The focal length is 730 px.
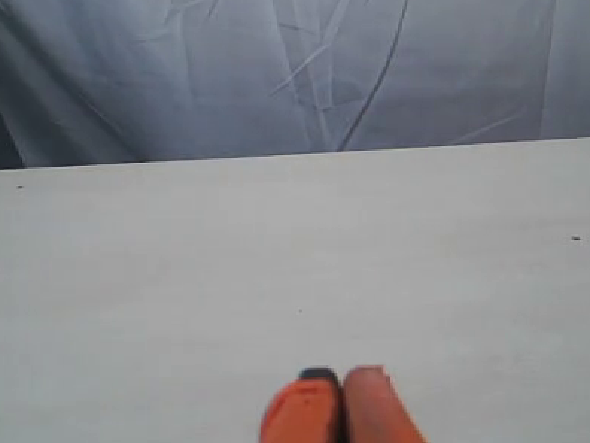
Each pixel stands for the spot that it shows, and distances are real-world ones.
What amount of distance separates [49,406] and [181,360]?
0.242ft

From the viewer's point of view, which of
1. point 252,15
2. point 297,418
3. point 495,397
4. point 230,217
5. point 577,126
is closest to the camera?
point 297,418

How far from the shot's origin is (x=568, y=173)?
65.0 cm

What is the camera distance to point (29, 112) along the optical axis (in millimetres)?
924

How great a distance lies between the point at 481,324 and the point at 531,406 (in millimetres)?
75

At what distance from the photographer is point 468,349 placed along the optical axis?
0.434 meters

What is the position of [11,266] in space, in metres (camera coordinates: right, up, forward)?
(-0.201, -0.032, 0.538)

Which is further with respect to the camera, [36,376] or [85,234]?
[85,234]

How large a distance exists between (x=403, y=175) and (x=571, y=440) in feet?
1.084

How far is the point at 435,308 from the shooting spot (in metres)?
0.472

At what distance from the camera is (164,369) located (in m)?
0.429

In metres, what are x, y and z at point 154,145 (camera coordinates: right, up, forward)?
(-0.166, 0.090, 0.881)

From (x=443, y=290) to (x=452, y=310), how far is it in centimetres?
2.4

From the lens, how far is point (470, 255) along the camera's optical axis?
0.528 metres

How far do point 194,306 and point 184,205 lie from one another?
0.151 meters

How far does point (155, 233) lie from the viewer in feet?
1.881

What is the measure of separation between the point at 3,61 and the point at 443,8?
1.678 ft

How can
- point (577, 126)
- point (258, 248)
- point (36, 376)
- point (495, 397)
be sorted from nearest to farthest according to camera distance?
point (495, 397) < point (36, 376) < point (258, 248) < point (577, 126)

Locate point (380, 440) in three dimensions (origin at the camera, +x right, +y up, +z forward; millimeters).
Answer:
(11, -27, 90)

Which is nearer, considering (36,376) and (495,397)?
(495,397)

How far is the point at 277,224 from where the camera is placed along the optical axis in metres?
0.582

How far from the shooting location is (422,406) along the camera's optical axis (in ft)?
1.288

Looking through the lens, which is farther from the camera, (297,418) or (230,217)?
(230,217)
